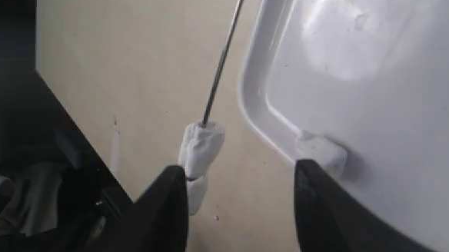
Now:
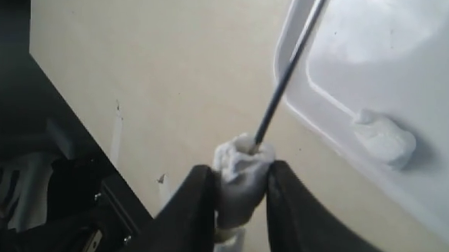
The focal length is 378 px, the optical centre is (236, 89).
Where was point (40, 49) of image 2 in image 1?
[45, 66]
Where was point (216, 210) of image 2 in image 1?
moved
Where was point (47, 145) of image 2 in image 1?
[55, 154]
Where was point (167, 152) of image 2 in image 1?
[158, 164]
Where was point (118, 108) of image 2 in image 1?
[116, 123]
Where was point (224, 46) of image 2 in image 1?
[202, 72]
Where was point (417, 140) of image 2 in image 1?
[347, 157]
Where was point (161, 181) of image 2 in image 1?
hidden
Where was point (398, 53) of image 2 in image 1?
[331, 85]
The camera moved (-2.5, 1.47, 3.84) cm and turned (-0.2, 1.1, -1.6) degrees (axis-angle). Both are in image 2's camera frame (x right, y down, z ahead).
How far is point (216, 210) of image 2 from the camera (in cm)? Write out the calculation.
Same point in image 1: it moved, so can't triangulate
Depth ≈ 11.2 cm
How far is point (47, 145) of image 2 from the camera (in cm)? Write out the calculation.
Same point in image 1: (55, 154)
Lens distortion: small
Without the rotation = (55, 154) rotated by (0.2, -1.1, 1.6) degrees = (44, 148)
Parallax in x = 44 - 47 = -3 px, too small to triangulate
Depth ≈ 104.4 cm
